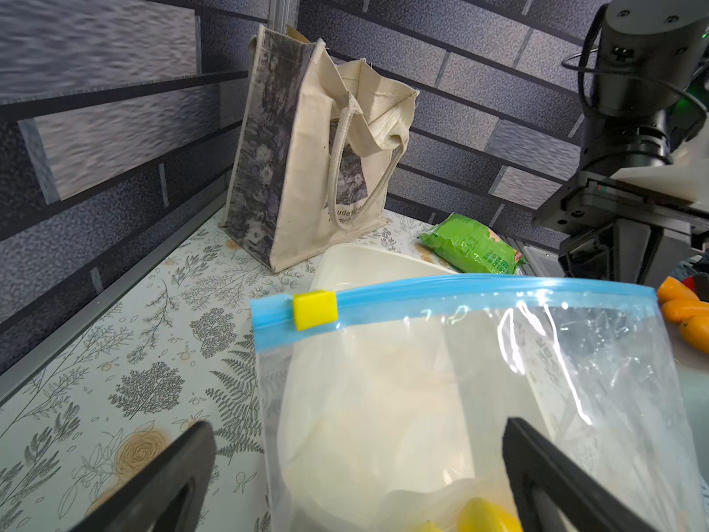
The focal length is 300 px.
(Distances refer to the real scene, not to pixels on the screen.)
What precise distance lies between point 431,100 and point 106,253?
71.0 cm

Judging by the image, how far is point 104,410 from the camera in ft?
0.94

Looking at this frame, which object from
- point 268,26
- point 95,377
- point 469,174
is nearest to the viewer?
point 95,377

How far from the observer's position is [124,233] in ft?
1.39

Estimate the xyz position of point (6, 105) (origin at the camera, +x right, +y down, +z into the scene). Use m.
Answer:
(-0.295, -0.128, 0.253)

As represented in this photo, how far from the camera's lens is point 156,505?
0.07m

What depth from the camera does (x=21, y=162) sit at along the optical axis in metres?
0.27

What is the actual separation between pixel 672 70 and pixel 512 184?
0.67 m

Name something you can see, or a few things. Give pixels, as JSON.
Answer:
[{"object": "zip-top bag", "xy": [430, 391]}]

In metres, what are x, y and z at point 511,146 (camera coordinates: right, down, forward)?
(0.398, -0.282, 0.755)

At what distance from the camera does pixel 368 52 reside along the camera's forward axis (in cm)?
69.4

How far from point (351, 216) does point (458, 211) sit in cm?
41.6

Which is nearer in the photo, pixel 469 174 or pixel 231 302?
pixel 231 302

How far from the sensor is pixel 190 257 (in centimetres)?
47.2

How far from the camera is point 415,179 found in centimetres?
82.7

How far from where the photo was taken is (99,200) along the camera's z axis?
36.9 centimetres

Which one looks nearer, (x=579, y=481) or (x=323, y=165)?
(x=579, y=481)

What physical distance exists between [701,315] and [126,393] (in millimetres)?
1124
